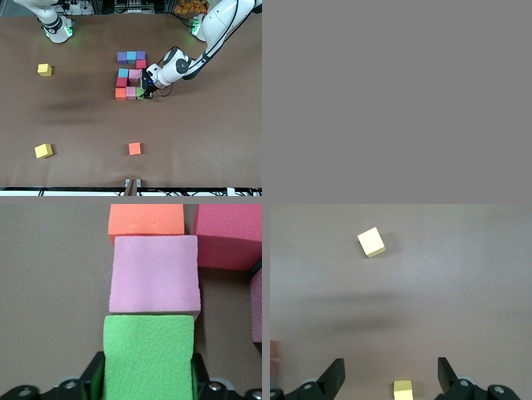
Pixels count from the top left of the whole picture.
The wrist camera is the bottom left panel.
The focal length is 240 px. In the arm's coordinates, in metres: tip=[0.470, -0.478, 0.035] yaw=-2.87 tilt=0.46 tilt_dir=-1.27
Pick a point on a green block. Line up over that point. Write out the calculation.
Green block: pixel (147, 367)
Where the gripper would land: (148, 371)
Offset right in the image: about 0.001 m
Offset up in the image: about 0.002 m
Image right, in the arm's axes = (cos(yaw), sin(yaw)) = (cos(-2.87), sin(-2.87)) = (-0.963, -0.268)
Image up, in the arm's axes = (-sin(yaw), cos(yaw)) = (0.268, -0.963)
Move = offset right * image right + offset up * image up = 0.001 * (-0.963, -0.268) + 0.002 * (0.268, -0.963) = (0.000, -0.002) m
Target = tip + move = (0.470, -0.478) + (0.000, -0.002) = (0.470, -0.480) m
Distance to move = sqrt(0.000^2 + (-0.002)^2) = 0.002 m
Already lined up (within 0.02 m)? 0.002 < 0.02, so yes
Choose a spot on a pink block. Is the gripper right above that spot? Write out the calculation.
Pink block: pixel (154, 273)
Where the gripper would land: (148, 371)
Offset right in the image: about 0.005 m
Offset up in the image: about 0.066 m
Image right, in the arm's axes = (cos(yaw), sin(yaw)) = (cos(-2.87), sin(-2.87)) = (-0.963, -0.268)
Image up, in the arm's axes = (-sin(yaw), cos(yaw)) = (0.268, -0.963)
Move = offset right * image right + offset up * image up = 0.005 * (-0.963, -0.268) + 0.066 * (0.268, -0.963) = (0.013, -0.065) m
Target = tip + move = (0.470, -0.478) + (0.013, -0.065) = (0.483, -0.543) m
Distance to move = sqrt(0.013^2 + (-0.065)^2) = 0.066 m
Lined up (within 0.02 m)? 0.066 >= 0.02, so no
